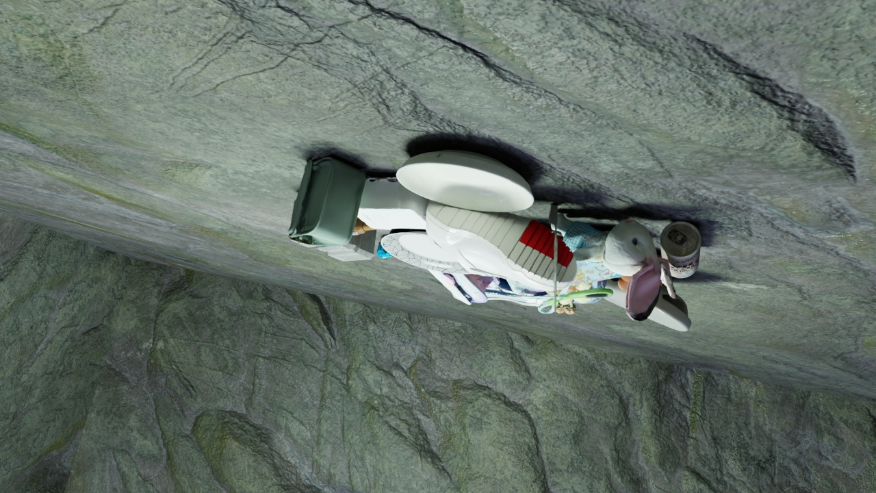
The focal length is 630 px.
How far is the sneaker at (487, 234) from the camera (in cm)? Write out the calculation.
Opposite edges: (425, 218), (576, 268)
Actual span parallel to the image plane ≈ 23.6 cm
Span in pixels = √((576 − 425)² + (268 − 218)²) = 159 px
Depth = focal length × actual span ÷ span in pixels = 630 × 23.6 ÷ 159 = 93.5 cm
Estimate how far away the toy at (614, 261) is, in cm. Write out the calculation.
Opposite edges: (551, 217), (679, 299)
Actual span parallel to the image plane ≈ 21.7 cm
Span in pixels = √((679 − 551)² + (299 − 217)²) = 152 px
Depth = focal length × actual span ÷ span in pixels = 630 × 21.7 ÷ 152 = 89.9 cm
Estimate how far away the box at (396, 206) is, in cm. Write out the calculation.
Opposite edges: (359, 204), (427, 203)
Actual span parallel to the image plane ≈ 10.5 cm
Span in pixels = √((427 − 359)² + (204 − 203)²) = 68 px
Depth = focal length × actual span ÷ span in pixels = 630 × 10.5 ÷ 68 = 97.3 cm
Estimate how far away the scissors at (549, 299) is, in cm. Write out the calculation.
Opposite edges: (497, 297), (625, 296)
Actual span parallel to the image plane ≈ 21.3 cm
Span in pixels = √((625 − 497)² + (297 − 296)²) = 128 px
Depth = focal length × actual span ÷ span in pixels = 630 × 21.3 ÷ 128 = 104.8 cm
